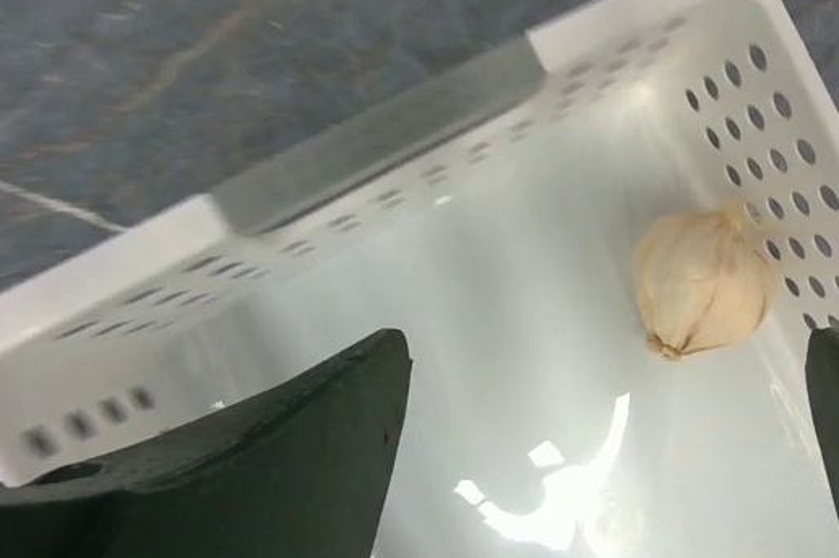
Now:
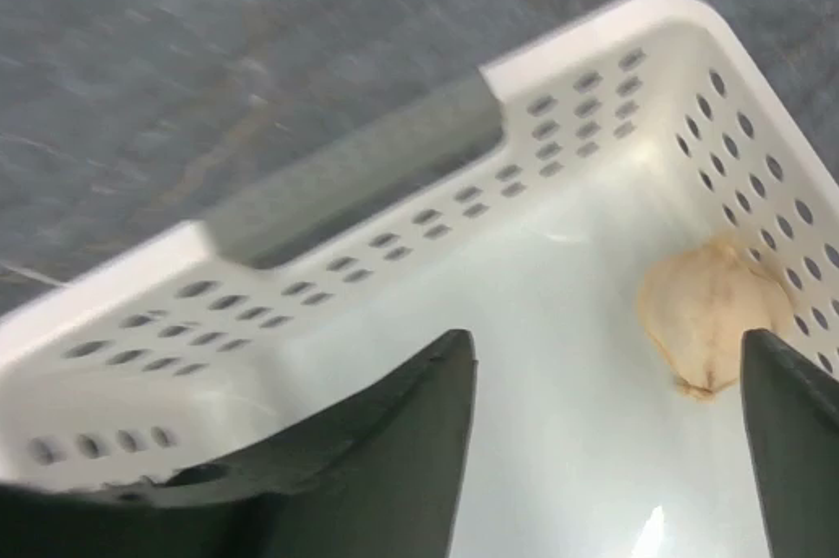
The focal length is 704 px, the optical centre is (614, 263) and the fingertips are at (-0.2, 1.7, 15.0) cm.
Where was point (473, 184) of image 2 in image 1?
[485, 139]
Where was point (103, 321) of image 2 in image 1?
[99, 307]
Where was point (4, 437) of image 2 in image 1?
out of view
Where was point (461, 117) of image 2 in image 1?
[501, 86]
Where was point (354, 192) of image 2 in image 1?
[375, 159]
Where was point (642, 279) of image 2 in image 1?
[639, 232]
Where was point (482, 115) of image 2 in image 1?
[521, 83]
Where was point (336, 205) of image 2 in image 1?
[354, 173]
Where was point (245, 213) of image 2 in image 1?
[262, 186]
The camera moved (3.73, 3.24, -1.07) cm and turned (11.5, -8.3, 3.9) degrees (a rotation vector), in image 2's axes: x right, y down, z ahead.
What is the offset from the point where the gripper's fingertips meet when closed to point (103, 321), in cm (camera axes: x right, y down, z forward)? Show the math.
In image 1: (99, 307)
Lens distortion: small
Without the rotation = (99, 307) rotated by (-11.5, 8.3, -3.9) degrees = (235, 473)
Disparity in y = 473 - 321 = 152 px
Pixels from centre = 473 - 263 = 210 px
Depth = (focal length * move down - pixels from centre * move ahead) / disparity = (704 * 3.24 - 210 * (-1.07)) / 152 = (2280.96 - (-224.7)) / 152 = 2505.66 / 152 = 16.5 cm
Right of the camera ≈ -12.2 cm
Down from the camera ≈ 1.4 cm
Offset = (right, down, depth) - fingertips = (-12.2, 1.4, 16.5) - (-0.2, 1.7, 15.0) = (-12.0, -0.3, 1.5) cm
Would closing now pinch that exact spot? no
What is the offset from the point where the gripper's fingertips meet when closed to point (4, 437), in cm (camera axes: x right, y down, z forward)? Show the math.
In image 1: out of view, so can't triangulate
Estimated depth ≈ 16.5 cm
Right of the camera ≈ -14.5 cm
Down from the camera ≈ 4.1 cm
Offset = (right, down, depth) - fingertips = (-14.5, 4.1, 16.5) - (-0.2, 1.7, 15.0) = (-14.3, 2.4, 1.5) cm
Would closing now pinch that exact spot? no
